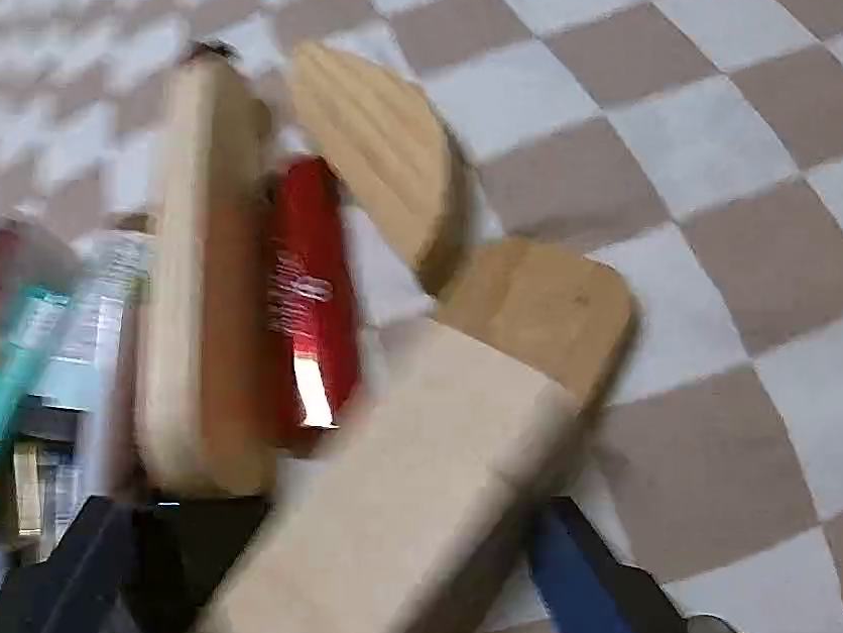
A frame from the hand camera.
If the lens is focused on the red tube, should I tell the photographer to turn the focus farther or nearer to sharpen the long pale wooden block @ x=376, y=556? Return JSON.
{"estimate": "nearer"}

If a photographer sorted just the red tube and the long pale wooden block @ x=376, y=556 into near and far layers, would the red tube go in the foreground or the background? Return JSON.
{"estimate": "the background"}

If a waterline drawn on the image rose steadily from its bottom edge, which of the long pale wooden block @ x=376, y=556 or the red tube would it reach first? Return JSON.
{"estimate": "the long pale wooden block"}

